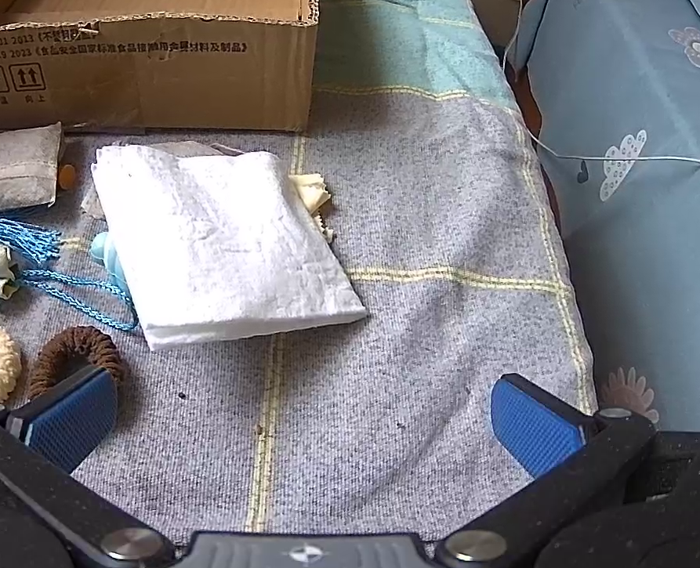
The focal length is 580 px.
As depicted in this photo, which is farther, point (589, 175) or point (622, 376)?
point (589, 175)

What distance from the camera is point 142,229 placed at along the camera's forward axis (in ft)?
0.756

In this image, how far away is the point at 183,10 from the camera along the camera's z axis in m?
0.399

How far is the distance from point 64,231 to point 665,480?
11.48 inches

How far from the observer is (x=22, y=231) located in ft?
0.886

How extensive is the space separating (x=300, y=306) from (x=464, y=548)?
19.5 cm

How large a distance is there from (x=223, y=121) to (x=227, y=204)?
89 millimetres

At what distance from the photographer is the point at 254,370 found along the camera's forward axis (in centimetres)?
25.8

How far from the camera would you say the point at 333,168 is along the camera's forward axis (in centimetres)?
34.0

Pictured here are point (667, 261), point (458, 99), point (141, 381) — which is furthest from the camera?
point (667, 261)

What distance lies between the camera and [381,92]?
38.7 centimetres

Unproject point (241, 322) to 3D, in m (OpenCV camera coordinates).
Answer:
(-0.042, 0.015, 0.226)

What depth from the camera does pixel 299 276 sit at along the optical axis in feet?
0.850

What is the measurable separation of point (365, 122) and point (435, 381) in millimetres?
182

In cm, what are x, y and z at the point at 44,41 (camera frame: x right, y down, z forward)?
(-16.7, -13.2, 26.9)

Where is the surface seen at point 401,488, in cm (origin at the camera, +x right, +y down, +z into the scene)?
(2.2, 8.4, 22.9)

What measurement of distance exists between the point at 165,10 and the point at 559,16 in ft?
2.989

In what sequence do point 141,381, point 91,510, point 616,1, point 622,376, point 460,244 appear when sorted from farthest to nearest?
point 616,1
point 622,376
point 460,244
point 141,381
point 91,510

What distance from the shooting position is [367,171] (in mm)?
341

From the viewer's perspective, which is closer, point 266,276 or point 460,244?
point 266,276

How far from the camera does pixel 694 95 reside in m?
0.720

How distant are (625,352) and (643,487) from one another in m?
0.710
